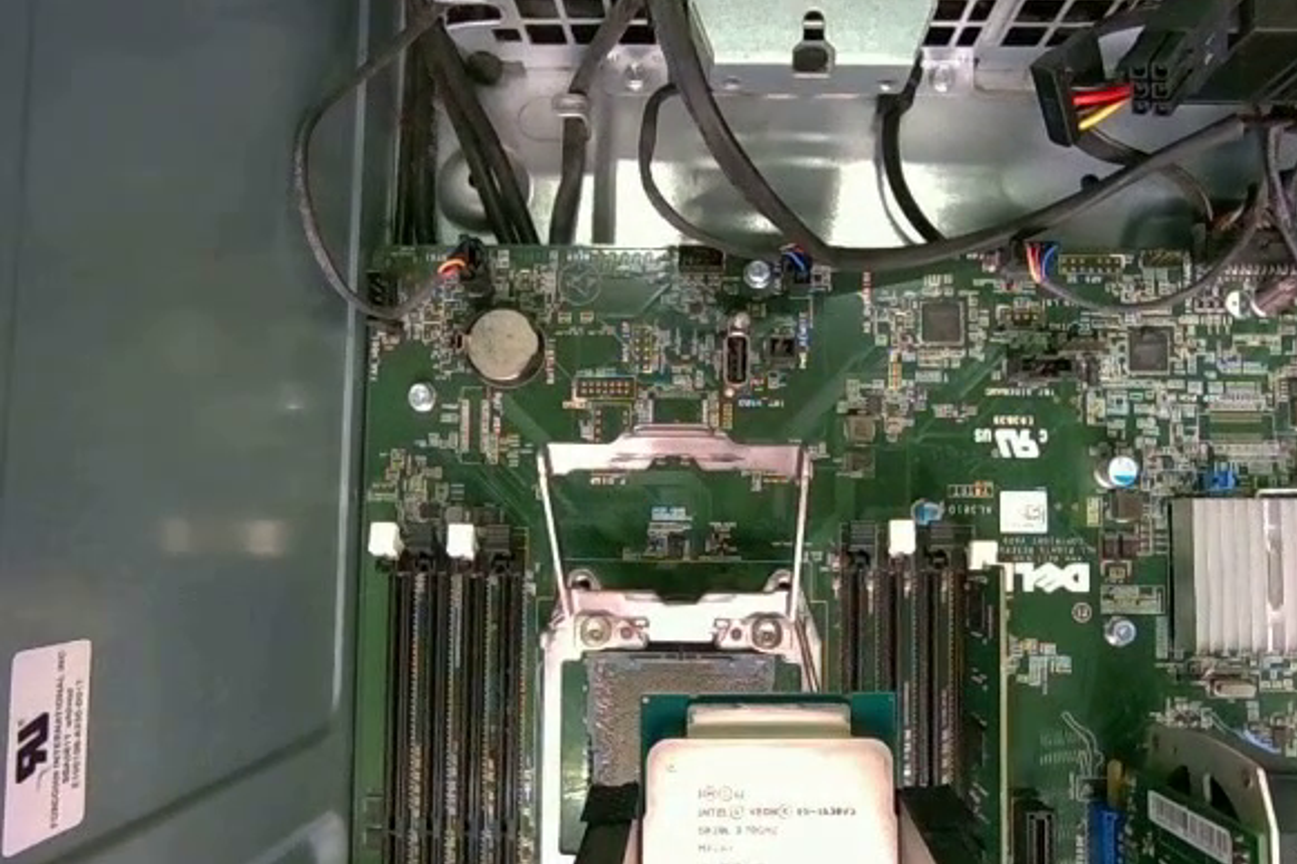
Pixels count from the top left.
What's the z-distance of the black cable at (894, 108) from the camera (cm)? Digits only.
25.7
